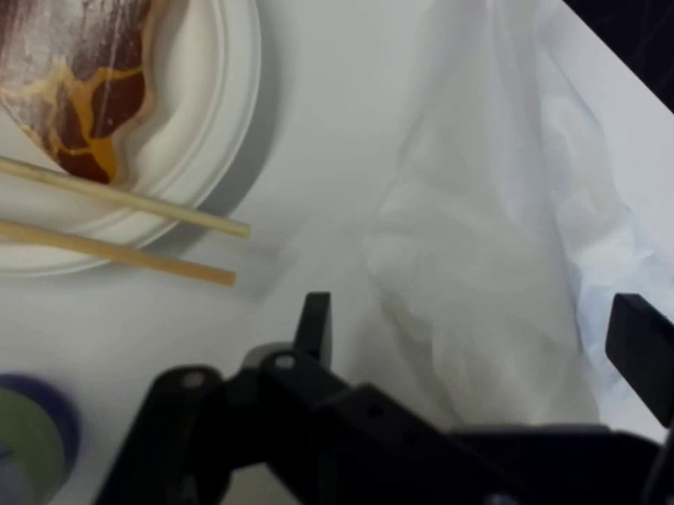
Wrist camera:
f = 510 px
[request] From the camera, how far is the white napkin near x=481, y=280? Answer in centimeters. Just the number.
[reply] 19.6
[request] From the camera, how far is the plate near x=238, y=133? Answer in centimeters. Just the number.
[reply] 17.6
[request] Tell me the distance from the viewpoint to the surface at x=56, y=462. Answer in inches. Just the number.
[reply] 7.0
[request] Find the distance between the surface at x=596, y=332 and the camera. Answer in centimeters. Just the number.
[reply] 19.8
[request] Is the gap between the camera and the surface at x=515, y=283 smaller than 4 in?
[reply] no
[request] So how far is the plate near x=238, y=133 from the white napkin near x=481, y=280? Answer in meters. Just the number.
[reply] 0.104
